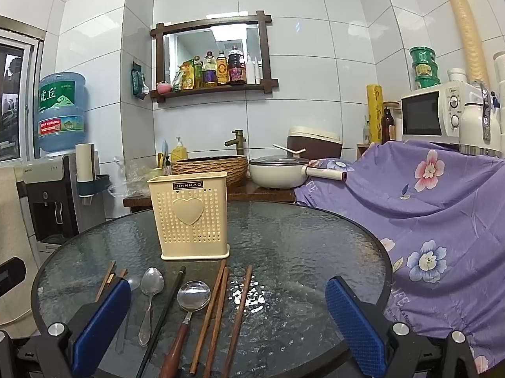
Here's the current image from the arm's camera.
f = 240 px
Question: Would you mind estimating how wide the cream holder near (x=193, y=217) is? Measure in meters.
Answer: Something like 0.132 m.

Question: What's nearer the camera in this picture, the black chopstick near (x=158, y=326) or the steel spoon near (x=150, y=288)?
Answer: Pretty sure it's the black chopstick.

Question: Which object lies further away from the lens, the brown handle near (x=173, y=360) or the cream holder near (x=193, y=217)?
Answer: Farther: the cream holder

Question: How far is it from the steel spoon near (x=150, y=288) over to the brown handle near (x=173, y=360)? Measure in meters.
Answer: I'd say 0.150 m.

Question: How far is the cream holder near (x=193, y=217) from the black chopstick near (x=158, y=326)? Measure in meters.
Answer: Estimated: 0.211 m.

